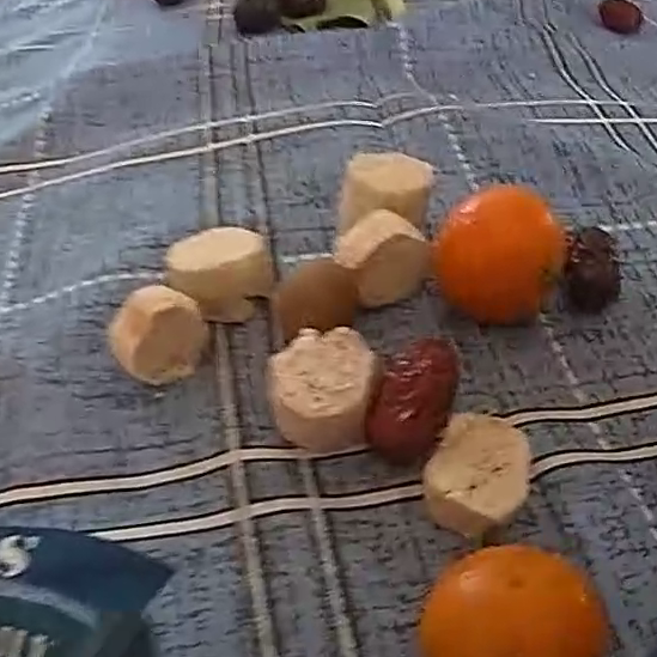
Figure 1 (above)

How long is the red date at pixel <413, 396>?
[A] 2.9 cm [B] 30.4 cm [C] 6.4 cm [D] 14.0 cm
A
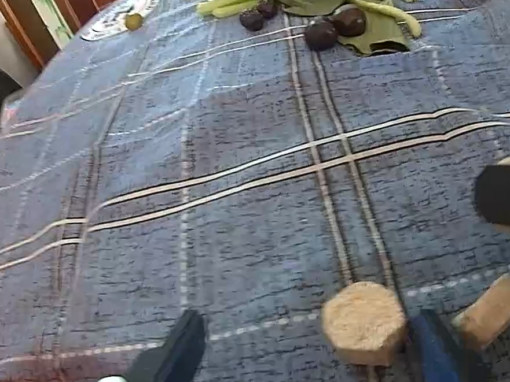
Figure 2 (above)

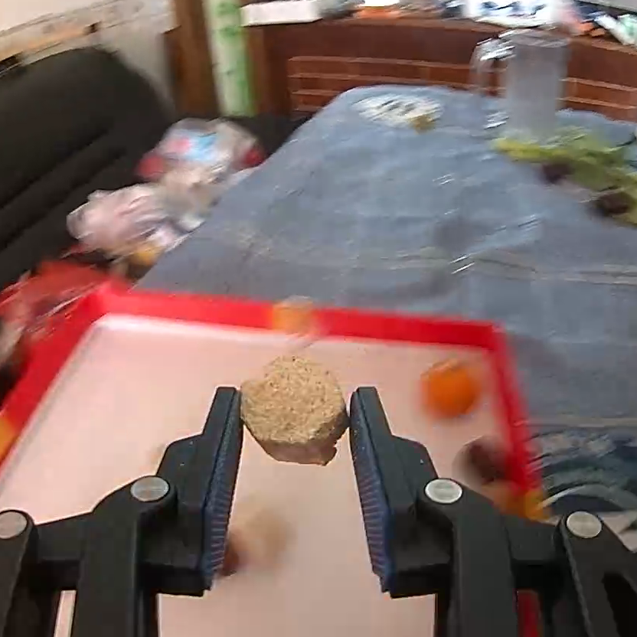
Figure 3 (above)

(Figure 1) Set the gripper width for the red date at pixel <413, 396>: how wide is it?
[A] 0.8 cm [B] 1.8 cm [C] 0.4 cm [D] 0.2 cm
B
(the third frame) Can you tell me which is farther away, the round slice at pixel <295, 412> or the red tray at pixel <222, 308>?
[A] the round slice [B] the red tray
B
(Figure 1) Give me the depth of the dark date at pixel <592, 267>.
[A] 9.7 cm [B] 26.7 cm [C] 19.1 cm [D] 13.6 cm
C
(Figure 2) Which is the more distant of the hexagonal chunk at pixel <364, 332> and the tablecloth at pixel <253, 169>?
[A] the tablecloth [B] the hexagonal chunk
A
